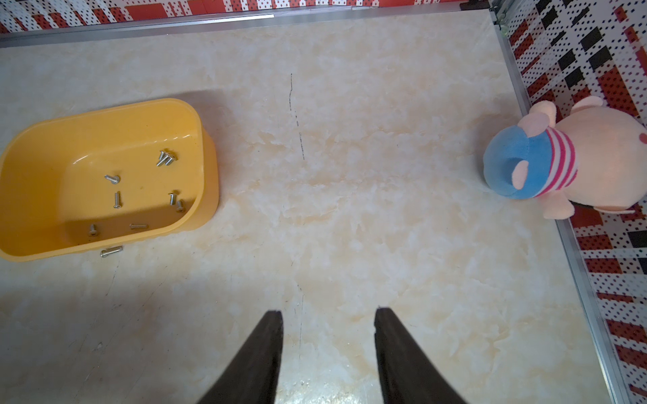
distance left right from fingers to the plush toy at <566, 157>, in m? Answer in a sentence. To line the gripper up with the plush toy at <566, 157>, it needs to move 0.275 meters right.
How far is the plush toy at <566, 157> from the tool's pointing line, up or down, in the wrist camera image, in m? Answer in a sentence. In the tool frame, the plush toy at <566, 157>'s up/down displacement from the approach line is 0.012 meters up.
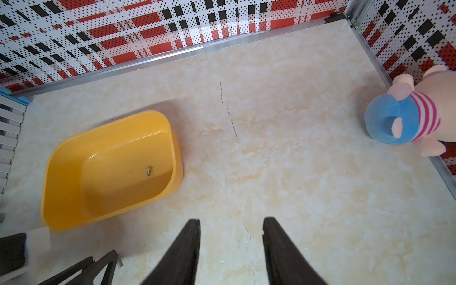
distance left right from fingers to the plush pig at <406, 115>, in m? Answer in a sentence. To line the gripper up with the plush pig at <406, 115>, it needs to move 0.280 meters right.
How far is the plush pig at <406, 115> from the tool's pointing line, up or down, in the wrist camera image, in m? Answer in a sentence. In the tool frame, the plush pig at <406, 115>'s up/down displacement from the approach line is 0.008 meters up.
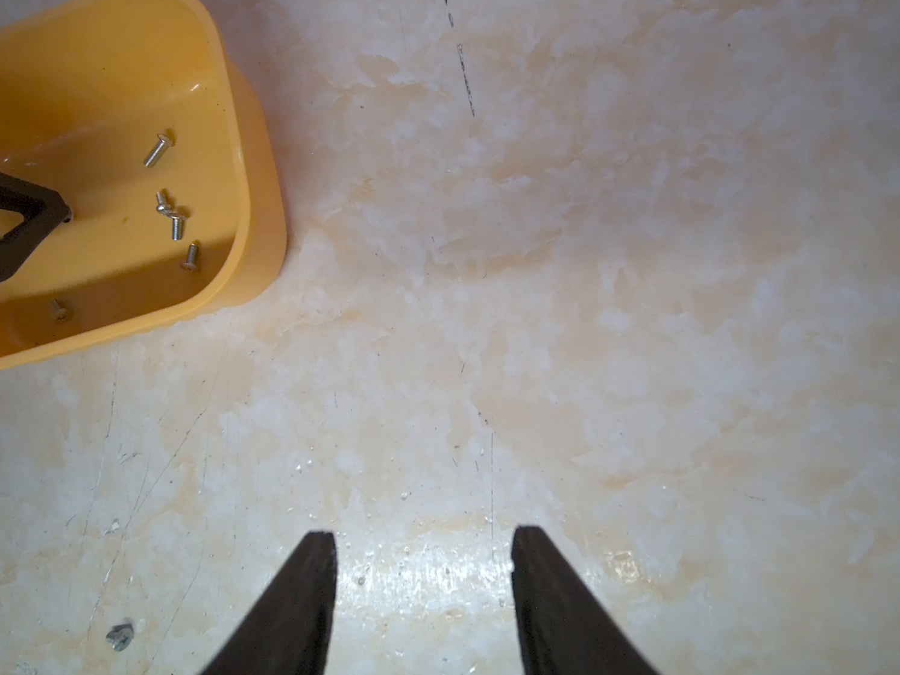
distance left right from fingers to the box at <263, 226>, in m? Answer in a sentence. To line the gripper up with the box at <263, 226>, it needs to move 0.082 meters left.
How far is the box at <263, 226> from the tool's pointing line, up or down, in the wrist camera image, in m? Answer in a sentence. In the tool frame, the box at <263, 226>'s up/down displacement from the approach line is 0.040 meters up.
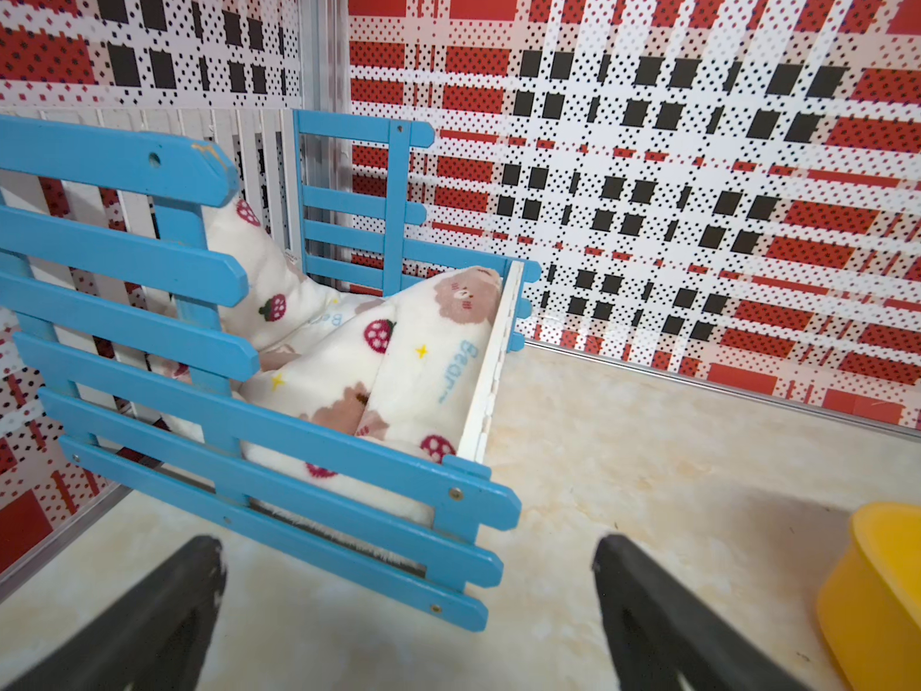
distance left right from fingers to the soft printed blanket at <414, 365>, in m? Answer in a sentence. To line the gripper up with the soft printed blanket at <414, 365>, it needs to move 0.009 meters right.
